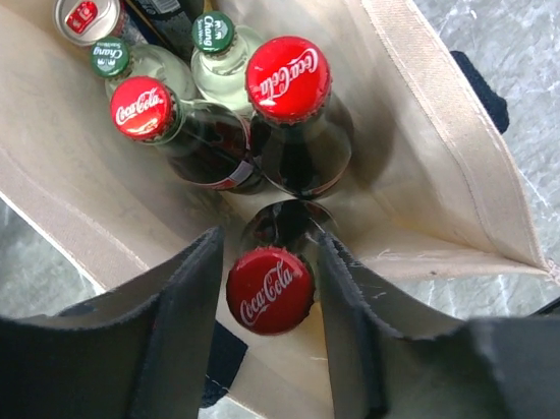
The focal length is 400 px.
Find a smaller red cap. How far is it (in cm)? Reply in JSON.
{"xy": [141, 102], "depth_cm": 16.5}
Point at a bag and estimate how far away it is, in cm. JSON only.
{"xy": [431, 189], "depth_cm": 20.9}
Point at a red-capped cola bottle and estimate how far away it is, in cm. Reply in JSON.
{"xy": [202, 137], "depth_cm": 21.7}
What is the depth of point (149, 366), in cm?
7.4
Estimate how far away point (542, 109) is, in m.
0.392
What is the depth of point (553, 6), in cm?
39.5
